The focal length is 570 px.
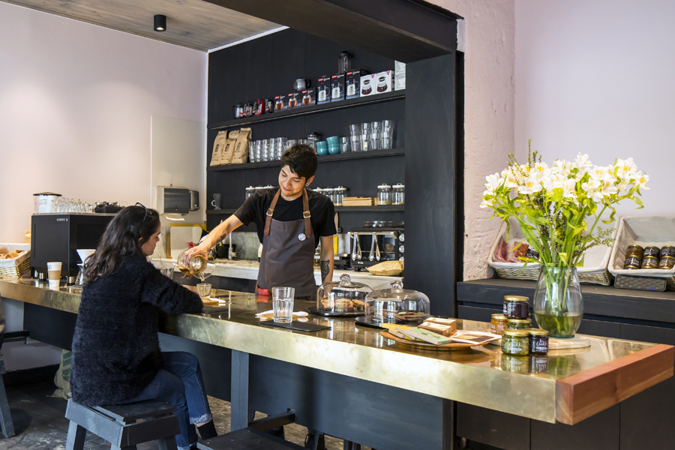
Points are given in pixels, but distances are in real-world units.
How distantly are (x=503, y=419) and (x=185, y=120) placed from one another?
4782 millimetres

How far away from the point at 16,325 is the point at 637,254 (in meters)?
4.50

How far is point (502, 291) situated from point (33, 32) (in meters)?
4.48

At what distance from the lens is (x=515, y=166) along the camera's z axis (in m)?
1.89

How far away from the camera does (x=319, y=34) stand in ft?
9.29

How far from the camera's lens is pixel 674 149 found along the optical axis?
3.15 metres

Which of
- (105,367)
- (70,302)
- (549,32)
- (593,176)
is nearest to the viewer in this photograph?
(593,176)

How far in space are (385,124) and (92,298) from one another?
285 cm

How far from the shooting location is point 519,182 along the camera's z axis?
6.13 ft

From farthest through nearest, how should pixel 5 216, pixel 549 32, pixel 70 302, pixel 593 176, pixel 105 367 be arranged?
pixel 5 216 > pixel 549 32 > pixel 70 302 > pixel 105 367 > pixel 593 176

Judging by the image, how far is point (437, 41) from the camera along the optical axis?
10.1 feet

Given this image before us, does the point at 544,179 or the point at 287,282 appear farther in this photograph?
the point at 287,282

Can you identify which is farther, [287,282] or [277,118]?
[277,118]

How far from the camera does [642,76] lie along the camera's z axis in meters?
3.28

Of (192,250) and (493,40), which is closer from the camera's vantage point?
(192,250)

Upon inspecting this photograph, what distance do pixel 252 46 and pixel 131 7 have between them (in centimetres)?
128

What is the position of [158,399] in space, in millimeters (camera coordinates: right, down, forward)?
(-738, 719, 2369)

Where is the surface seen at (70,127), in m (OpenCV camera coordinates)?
(-2.43, -0.89, 5.23)

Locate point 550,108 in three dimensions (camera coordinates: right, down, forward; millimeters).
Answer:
(1346, -738, 3637)

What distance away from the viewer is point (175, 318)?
2.35 metres

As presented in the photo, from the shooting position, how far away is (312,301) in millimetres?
2779

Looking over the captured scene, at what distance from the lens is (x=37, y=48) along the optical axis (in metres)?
5.00

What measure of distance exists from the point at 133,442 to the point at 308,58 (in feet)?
13.3
